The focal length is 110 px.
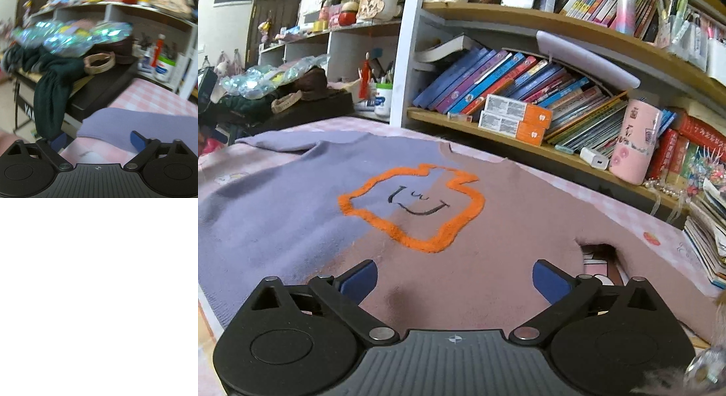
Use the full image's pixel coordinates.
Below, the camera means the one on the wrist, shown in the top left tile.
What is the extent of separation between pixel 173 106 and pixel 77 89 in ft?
0.90

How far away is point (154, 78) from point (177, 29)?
362 mm

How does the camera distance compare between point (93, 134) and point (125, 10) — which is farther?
point (125, 10)

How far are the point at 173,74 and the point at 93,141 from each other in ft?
1.45

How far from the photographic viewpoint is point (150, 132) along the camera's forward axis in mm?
186

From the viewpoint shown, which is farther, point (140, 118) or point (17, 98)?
point (17, 98)

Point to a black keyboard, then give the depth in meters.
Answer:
(98, 91), 0.245 meters

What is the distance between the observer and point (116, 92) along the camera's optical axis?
282mm

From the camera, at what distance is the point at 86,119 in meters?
0.20

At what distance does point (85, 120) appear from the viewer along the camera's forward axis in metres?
0.20

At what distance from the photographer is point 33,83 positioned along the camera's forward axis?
291 mm

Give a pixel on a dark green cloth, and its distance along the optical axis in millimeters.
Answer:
[50,97], 219 millimeters

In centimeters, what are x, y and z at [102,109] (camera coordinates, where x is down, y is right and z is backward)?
(2.1, 0.7, -22.5)

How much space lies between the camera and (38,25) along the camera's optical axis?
28.8cm

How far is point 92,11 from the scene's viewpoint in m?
0.60

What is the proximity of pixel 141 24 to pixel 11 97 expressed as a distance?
1902 millimetres

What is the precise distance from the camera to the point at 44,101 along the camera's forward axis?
223 mm

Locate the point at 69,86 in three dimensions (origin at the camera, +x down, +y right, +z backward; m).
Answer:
(-0.025, -0.058, -0.217)

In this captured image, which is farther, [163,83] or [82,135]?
[163,83]
